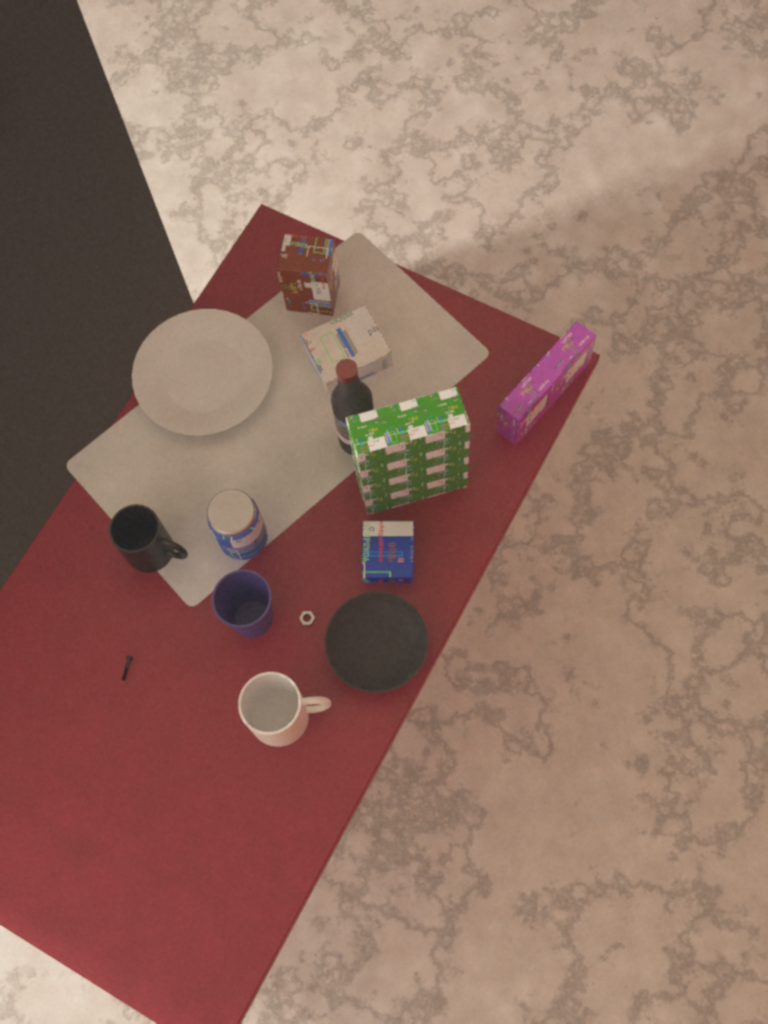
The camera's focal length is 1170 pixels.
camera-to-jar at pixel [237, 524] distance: 5.4 feet
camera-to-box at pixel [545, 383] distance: 5.7 feet
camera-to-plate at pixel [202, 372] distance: 6.1 feet
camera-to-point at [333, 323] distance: 6.0 feet
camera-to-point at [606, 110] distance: 9.5 feet
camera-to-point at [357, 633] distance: 5.6 feet
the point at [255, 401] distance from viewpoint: 5.9 feet
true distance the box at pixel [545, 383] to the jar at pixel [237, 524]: 1.6 feet
